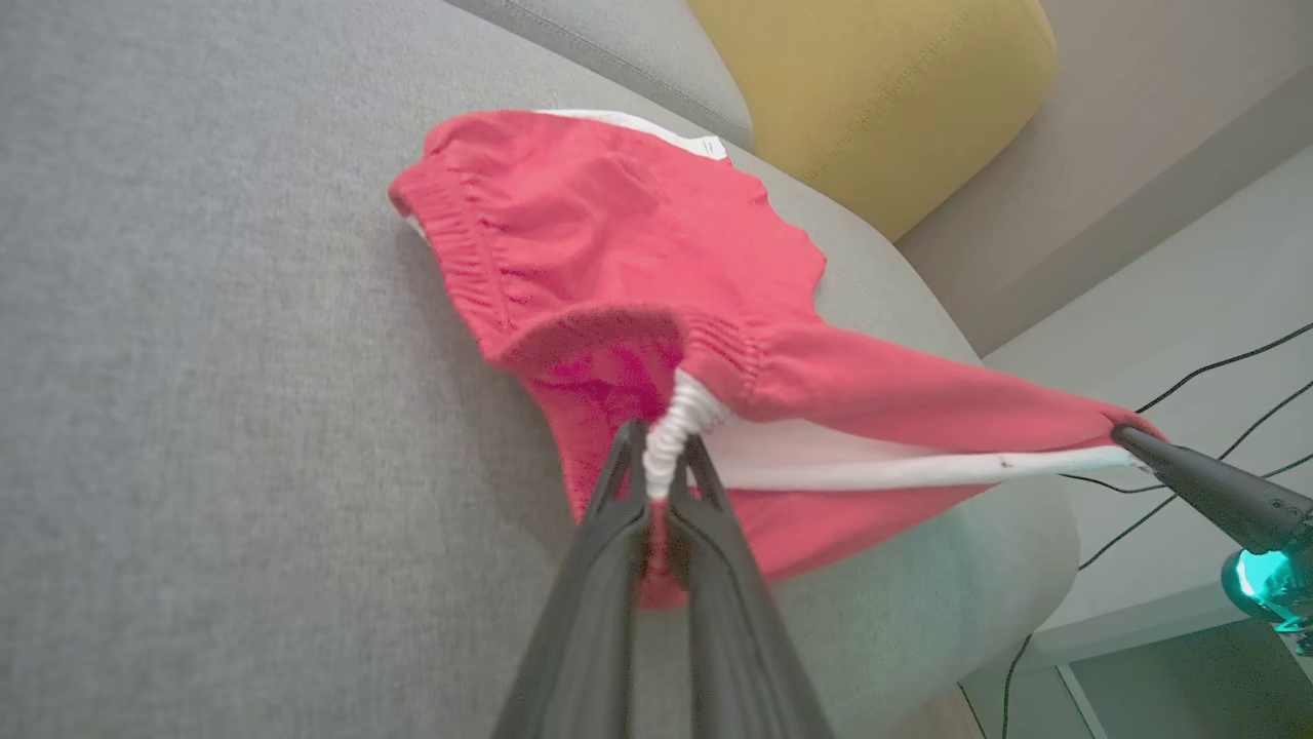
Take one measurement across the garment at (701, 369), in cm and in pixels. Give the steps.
True span ~ 20.1 cm
Opposite edges: (396, 179), (933, 514)
Span in pixels = sqrt((933 - 396)**2 + (514 - 179)**2) = 633 px
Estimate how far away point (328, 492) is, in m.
0.132
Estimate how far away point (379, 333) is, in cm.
15.9
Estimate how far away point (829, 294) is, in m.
0.375
